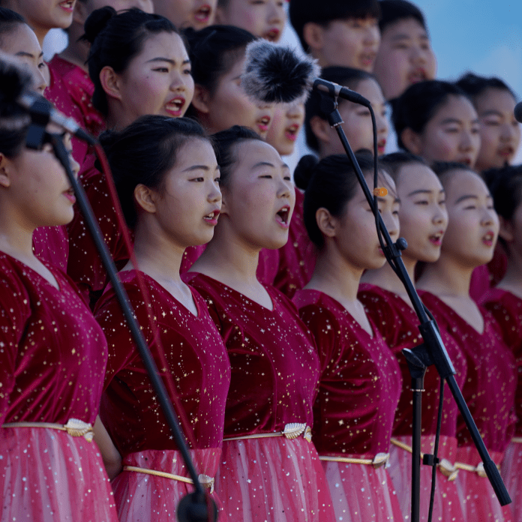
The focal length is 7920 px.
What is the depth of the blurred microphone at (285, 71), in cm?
1020.1
